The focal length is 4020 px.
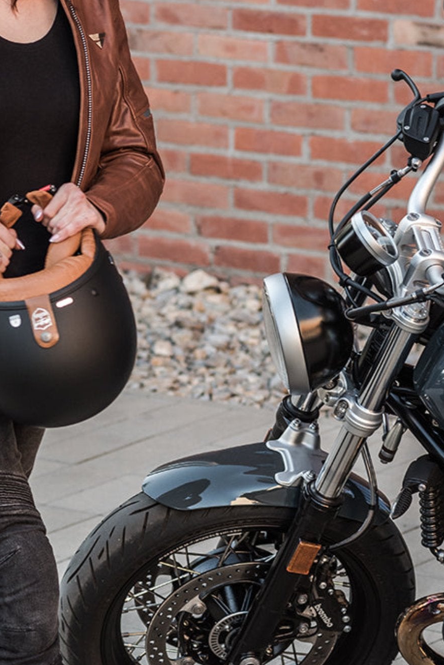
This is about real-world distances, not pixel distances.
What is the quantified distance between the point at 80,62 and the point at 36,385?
65cm

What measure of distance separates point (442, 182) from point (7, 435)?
21.5 feet

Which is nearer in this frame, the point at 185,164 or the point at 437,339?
the point at 437,339

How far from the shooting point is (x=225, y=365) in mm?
12806

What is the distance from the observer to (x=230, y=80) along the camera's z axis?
45.1 feet

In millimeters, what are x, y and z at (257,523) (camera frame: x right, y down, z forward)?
(64, 346, 7251)

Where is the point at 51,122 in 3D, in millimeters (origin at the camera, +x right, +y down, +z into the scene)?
(-282, -346, 6620)

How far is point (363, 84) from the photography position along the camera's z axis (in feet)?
43.4

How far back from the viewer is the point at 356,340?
7.21 meters

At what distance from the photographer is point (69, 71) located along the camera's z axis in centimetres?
666

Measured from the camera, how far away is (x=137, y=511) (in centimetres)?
729

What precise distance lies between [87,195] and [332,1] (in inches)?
259

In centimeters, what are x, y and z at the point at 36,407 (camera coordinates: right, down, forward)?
(-29, 12, 634)

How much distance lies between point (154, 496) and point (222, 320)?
20.4 feet

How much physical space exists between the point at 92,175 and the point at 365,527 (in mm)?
874

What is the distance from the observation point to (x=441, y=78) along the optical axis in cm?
1295

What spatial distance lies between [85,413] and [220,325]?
691 cm

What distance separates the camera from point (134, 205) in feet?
22.6

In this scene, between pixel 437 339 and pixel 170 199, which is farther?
pixel 170 199

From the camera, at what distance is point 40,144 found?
21.8 ft

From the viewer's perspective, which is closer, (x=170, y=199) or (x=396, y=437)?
(x=396, y=437)
